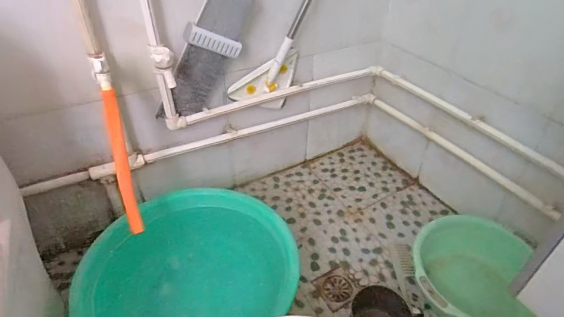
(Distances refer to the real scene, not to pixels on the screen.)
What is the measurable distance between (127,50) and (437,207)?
3.481 ft

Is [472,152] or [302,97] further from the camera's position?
[302,97]

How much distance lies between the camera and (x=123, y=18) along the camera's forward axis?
2.599 ft

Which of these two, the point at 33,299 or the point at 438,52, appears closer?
the point at 33,299

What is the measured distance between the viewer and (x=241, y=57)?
983 mm

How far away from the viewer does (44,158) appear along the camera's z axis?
84.9 centimetres

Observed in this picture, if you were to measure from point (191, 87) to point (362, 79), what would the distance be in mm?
650

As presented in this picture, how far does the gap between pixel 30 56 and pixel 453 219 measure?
45.40 inches

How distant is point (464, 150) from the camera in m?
1.034

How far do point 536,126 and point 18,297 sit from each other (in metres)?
1.184

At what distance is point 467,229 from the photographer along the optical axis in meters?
1.037

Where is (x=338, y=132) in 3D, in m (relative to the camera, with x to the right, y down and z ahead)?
(0.222, -0.099, 1.366)

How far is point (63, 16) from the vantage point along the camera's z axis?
2.368ft

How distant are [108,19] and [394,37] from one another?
0.889 meters

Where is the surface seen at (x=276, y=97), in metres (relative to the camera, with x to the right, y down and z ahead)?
(-0.017, -0.190, 1.099)

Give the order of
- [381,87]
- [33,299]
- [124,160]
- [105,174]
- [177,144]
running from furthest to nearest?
[381,87] > [177,144] > [105,174] > [124,160] > [33,299]

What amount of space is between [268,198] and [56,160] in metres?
0.631

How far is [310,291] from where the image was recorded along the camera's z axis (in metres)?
0.942

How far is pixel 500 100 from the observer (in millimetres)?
956

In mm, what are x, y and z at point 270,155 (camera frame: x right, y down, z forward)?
(-40, -10, 1255)

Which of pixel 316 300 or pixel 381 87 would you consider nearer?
pixel 316 300

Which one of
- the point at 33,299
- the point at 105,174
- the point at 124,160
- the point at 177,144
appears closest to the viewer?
the point at 33,299

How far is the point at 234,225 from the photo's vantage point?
91.5 cm
